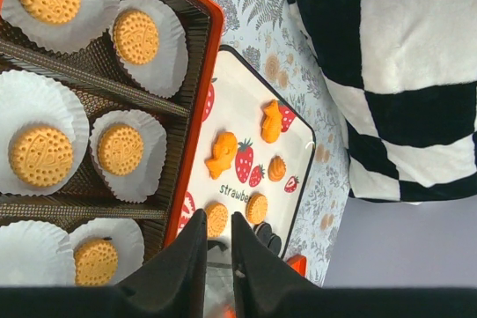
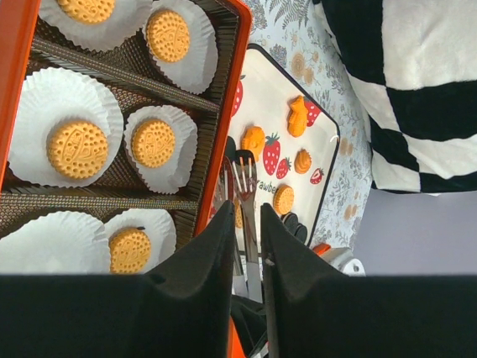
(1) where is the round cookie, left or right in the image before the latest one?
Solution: left
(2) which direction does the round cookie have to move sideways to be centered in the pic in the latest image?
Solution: right
